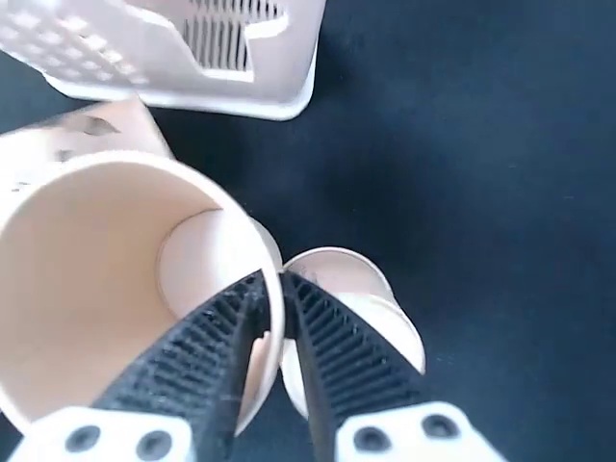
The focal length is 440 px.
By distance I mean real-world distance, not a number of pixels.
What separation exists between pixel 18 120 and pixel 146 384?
0.22 meters

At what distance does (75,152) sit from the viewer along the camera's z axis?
0.618ft

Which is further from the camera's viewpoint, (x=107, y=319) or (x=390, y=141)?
(x=390, y=141)

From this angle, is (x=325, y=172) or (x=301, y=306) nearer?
(x=301, y=306)

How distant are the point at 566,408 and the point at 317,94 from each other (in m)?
0.24

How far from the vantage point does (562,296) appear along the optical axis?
0.27m

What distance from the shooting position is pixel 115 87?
0.761 ft

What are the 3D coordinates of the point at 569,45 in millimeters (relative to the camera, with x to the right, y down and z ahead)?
(161, -108, 264)

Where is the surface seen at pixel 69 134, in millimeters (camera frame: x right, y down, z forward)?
(-100, -39, 189)

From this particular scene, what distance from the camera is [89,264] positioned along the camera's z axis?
0.530ft

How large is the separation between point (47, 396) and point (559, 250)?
271mm

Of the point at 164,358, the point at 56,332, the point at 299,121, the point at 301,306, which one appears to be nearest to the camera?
the point at 164,358

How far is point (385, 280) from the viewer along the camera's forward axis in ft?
0.83

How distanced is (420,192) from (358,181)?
0.04 metres

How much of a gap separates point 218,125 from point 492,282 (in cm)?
18.7

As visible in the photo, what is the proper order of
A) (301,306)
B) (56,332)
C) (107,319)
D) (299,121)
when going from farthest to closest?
(299,121) > (107,319) > (56,332) > (301,306)

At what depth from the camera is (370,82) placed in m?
0.26

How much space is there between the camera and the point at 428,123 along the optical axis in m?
0.26

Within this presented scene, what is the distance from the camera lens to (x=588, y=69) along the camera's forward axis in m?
0.27

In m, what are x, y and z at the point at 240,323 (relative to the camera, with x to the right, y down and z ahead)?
(-0.016, 0.025, 0.109)

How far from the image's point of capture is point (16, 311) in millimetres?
135

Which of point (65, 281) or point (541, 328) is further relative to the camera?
point (541, 328)

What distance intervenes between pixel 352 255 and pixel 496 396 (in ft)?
0.41
